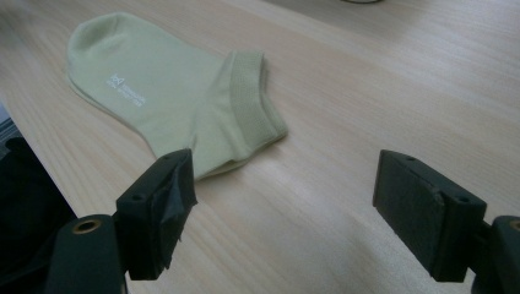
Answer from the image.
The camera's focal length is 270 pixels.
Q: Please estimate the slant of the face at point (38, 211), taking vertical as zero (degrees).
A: 75
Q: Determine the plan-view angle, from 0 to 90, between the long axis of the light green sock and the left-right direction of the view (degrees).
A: 33
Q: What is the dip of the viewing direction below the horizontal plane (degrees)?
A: 58
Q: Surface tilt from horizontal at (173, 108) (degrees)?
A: 3
